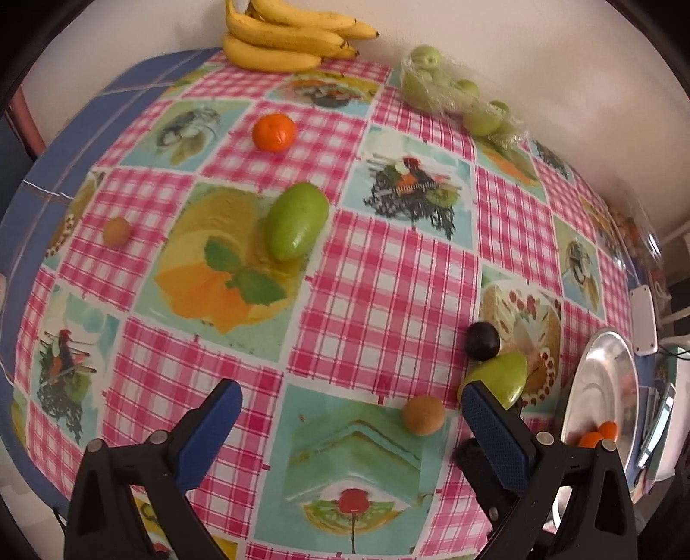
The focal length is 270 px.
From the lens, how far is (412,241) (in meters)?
0.19

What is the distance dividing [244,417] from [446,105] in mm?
355

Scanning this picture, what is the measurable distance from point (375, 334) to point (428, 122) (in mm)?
256

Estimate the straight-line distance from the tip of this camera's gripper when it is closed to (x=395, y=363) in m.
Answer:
0.05

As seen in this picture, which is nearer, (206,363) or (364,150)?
(206,363)

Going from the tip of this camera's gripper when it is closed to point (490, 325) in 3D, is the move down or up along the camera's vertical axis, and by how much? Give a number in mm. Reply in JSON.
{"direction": "up", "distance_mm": 20}

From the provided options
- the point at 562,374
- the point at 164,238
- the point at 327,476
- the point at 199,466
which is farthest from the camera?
the point at 562,374

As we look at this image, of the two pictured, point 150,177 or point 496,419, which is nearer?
point 496,419

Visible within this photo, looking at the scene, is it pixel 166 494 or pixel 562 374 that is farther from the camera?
pixel 562 374

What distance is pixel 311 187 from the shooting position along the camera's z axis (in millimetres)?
156

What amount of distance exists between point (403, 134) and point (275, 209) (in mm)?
175

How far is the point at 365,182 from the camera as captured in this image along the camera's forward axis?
0.668 ft

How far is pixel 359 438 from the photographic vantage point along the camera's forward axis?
148 mm

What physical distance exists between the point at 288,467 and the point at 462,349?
14.3 cm

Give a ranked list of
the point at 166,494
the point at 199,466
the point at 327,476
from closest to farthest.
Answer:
the point at 166,494 → the point at 199,466 → the point at 327,476

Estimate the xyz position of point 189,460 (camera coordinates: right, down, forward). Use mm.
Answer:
(-49, 48, 59)

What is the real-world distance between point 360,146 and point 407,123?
0.257 ft

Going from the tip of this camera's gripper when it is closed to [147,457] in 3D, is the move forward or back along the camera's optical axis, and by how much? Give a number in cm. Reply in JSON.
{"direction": "back", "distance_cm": 8.1}

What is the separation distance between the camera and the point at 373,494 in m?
0.14

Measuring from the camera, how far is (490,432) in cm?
7.7

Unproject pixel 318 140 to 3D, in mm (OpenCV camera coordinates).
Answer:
(-29, -150, 209)

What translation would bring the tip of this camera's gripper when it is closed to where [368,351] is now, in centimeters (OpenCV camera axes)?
(1.2, -0.4, 3.5)

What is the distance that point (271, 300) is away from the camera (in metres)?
0.16

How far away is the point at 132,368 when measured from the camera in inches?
5.13

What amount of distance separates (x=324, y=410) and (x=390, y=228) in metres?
0.14

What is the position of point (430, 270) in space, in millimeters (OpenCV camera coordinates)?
(60, -25, 190)

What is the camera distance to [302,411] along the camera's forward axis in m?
0.15
